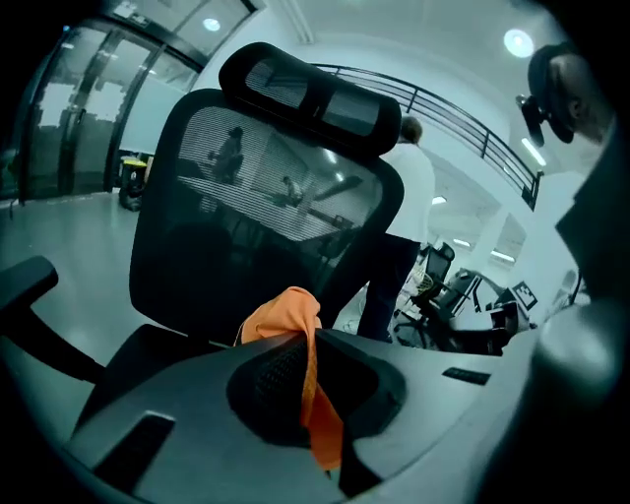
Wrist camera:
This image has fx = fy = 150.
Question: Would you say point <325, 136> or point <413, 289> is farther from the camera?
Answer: point <413, 289>

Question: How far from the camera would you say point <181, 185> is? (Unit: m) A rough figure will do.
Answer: about 0.20 meters

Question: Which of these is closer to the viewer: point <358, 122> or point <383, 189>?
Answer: point <358, 122>

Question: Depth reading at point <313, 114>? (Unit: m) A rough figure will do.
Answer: about 0.22 meters

